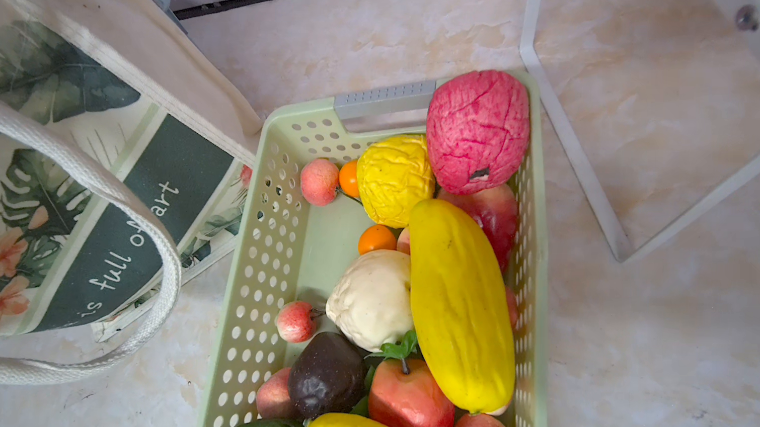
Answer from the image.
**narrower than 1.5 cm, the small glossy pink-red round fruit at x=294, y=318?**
no

